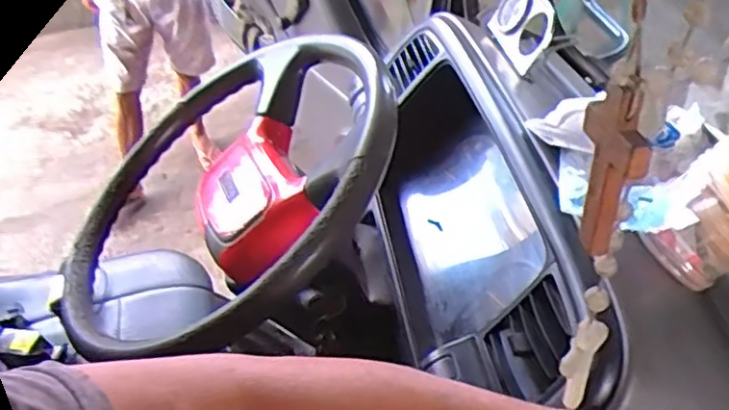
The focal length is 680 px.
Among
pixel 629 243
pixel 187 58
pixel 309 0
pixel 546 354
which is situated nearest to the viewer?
pixel 546 354

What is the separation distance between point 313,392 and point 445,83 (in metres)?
0.50

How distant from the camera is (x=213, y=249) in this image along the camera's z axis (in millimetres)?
645

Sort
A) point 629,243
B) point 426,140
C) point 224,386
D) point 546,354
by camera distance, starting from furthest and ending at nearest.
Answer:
1. point 426,140
2. point 629,243
3. point 546,354
4. point 224,386

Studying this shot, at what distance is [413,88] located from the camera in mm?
831

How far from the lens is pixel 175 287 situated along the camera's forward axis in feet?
3.12

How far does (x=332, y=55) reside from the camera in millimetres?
691

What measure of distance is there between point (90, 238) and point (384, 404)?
18.27 inches

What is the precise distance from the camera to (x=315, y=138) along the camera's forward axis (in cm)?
134.0

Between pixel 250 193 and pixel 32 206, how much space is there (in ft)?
7.27

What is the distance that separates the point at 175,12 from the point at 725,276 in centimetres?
194.9

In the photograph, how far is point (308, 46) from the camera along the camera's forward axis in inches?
28.58

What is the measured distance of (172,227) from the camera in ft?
7.52

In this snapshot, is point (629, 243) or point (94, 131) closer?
point (629, 243)

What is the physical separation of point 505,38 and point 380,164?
1.070ft

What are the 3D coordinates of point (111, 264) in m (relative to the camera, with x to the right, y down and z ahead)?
(-0.372, 0.087, 0.994)

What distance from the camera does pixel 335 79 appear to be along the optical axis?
1.24 metres

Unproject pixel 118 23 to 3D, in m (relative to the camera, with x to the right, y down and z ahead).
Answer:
(-0.772, -0.570, 2.128)

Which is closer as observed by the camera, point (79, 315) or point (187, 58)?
point (79, 315)

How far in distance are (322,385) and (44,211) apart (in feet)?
8.31

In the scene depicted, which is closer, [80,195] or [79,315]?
[79,315]

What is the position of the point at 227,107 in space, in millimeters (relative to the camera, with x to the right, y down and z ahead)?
(-545, -388, 2694)

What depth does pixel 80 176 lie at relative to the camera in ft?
8.49
